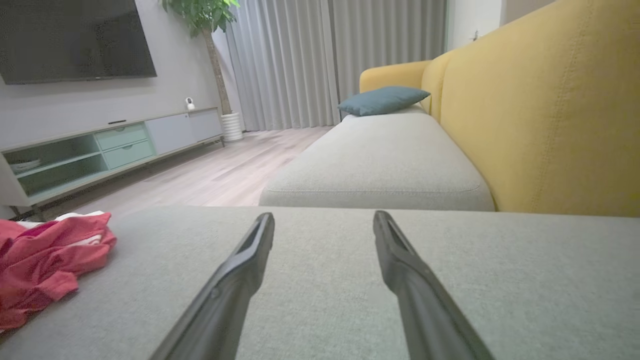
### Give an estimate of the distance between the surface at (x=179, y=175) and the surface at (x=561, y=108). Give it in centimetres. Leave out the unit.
239.0

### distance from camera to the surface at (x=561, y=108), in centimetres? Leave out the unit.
35.7

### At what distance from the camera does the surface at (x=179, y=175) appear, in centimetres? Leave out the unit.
213.6

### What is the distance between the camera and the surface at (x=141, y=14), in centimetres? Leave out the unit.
233.8

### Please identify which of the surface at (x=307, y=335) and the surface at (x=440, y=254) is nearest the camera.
surface at (x=307, y=335)

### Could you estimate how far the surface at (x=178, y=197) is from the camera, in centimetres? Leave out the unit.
163.3

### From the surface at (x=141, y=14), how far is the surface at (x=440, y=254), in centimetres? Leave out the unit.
340.0

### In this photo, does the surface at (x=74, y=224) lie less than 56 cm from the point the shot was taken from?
yes

